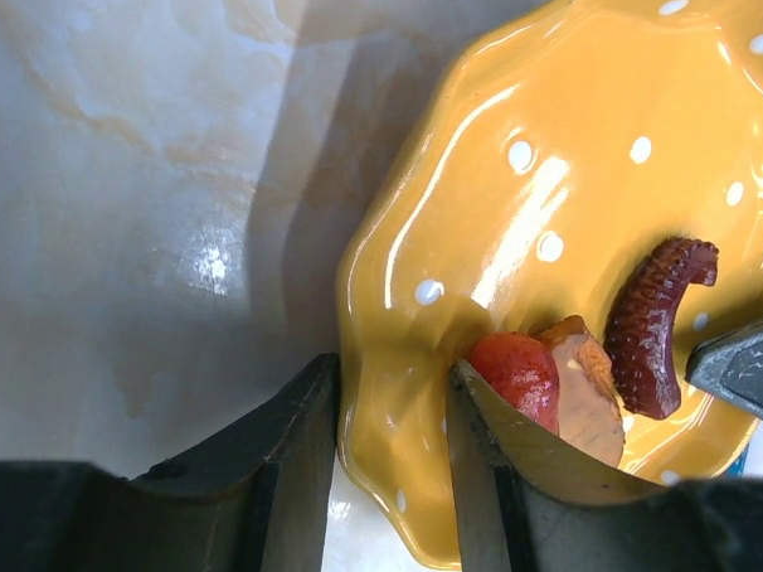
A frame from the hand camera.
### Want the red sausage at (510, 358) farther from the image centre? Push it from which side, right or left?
Left.

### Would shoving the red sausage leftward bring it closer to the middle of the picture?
Yes.

